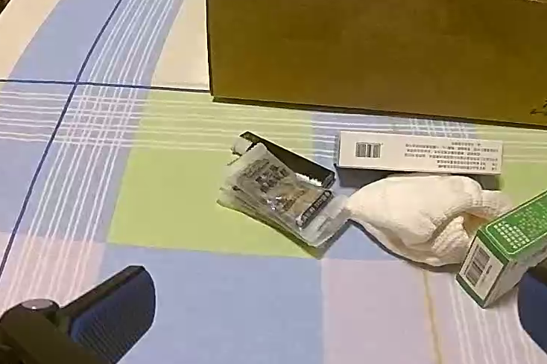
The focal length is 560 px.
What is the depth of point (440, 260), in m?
0.362
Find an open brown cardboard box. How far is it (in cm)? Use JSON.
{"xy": [405, 36], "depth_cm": 42.7}
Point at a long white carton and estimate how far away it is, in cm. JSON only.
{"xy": [420, 152], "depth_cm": 40.6}
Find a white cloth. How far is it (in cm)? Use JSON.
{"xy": [424, 215], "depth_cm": 34.8}
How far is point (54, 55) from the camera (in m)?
0.495
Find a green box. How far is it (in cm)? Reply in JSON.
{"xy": [536, 234], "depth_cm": 33.1}
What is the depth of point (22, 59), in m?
0.485
